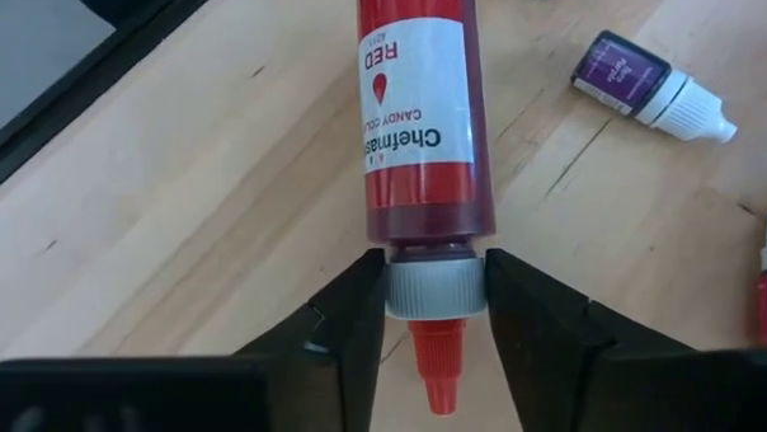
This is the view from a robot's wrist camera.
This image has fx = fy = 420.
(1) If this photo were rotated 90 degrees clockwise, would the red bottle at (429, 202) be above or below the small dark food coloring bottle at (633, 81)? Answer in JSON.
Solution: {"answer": "above"}
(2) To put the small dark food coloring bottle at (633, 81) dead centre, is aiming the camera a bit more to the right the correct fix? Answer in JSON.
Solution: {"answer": "yes"}
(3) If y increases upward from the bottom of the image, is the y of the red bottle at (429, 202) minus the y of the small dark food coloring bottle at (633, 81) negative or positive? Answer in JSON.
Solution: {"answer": "negative"}
